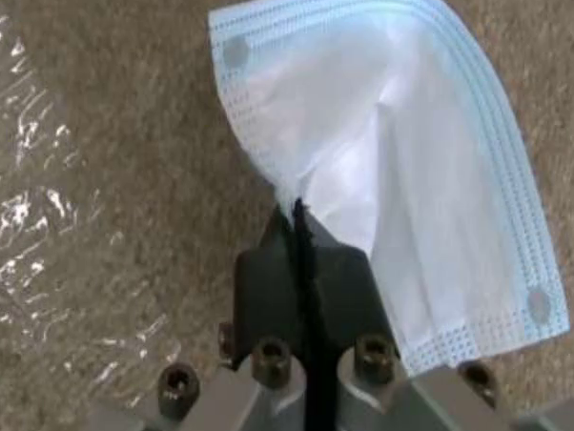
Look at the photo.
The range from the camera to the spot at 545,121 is 244 mm.
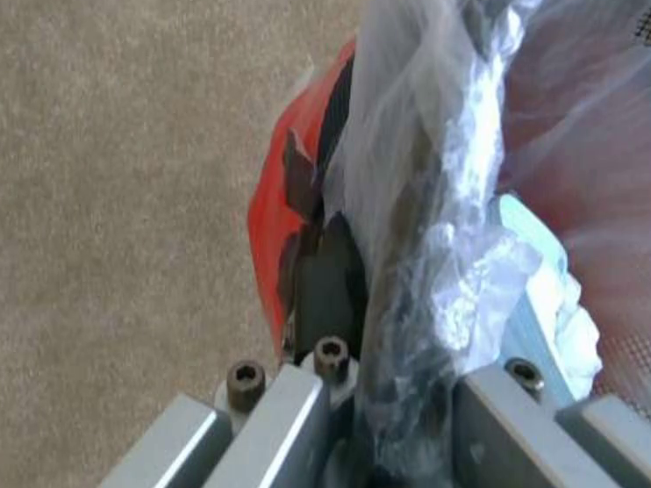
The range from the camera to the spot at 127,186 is 479 mm.
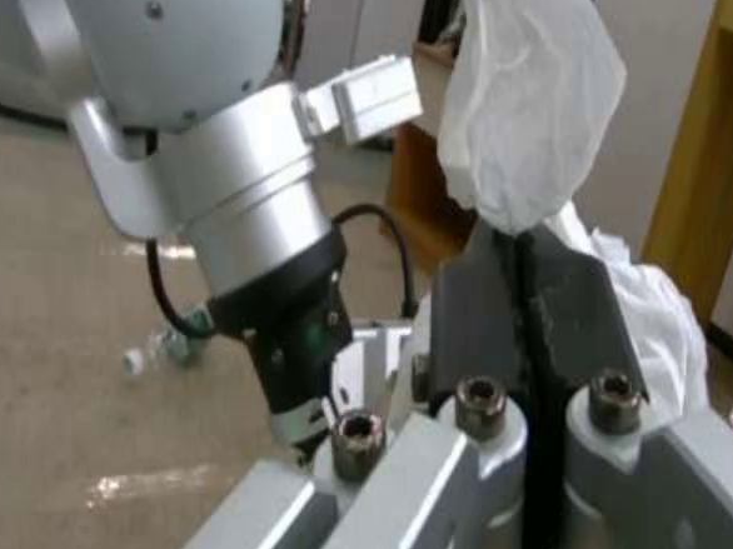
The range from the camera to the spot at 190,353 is 1126 mm.
